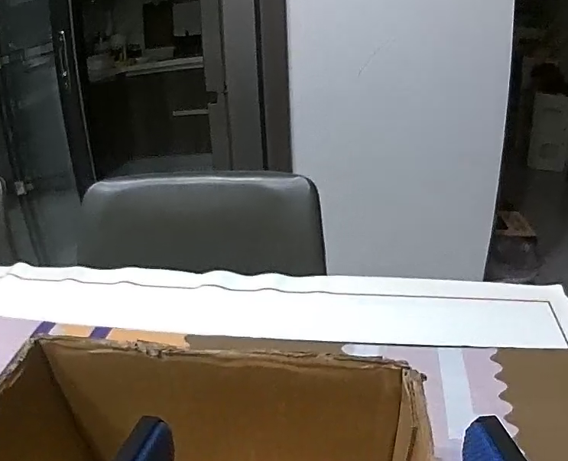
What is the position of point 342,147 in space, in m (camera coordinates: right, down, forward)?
(0.159, -0.234, 1.297)

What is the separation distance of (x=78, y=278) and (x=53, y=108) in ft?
3.767

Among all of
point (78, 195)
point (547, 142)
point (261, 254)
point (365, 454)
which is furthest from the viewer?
point (547, 142)

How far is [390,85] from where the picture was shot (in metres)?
1.196

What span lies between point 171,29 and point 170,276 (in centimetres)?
337.0

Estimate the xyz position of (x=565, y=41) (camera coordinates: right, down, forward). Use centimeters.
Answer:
(202.9, -148.3, 286.2)

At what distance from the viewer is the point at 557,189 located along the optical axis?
2821 millimetres

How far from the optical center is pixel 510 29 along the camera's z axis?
1062mm

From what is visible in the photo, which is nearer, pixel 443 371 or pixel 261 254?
pixel 443 371

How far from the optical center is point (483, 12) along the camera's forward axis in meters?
1.059

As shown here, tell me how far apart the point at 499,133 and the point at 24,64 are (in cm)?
158.3

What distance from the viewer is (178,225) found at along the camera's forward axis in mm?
657

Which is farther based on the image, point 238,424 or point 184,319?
point 184,319

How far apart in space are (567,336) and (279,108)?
997 mm

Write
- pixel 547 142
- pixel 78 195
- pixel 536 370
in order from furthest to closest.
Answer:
pixel 547 142 > pixel 78 195 > pixel 536 370

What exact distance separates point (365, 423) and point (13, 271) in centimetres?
65.2

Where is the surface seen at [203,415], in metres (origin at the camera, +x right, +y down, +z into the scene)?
(-0.050, 0.111, 0.268)

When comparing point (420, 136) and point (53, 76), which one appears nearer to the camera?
point (420, 136)

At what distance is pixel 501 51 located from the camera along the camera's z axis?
109.3cm

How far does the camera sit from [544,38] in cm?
310.8

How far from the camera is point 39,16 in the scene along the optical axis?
1.368 metres

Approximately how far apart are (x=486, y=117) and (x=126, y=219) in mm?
976

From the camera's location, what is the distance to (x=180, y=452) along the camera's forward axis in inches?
11.38
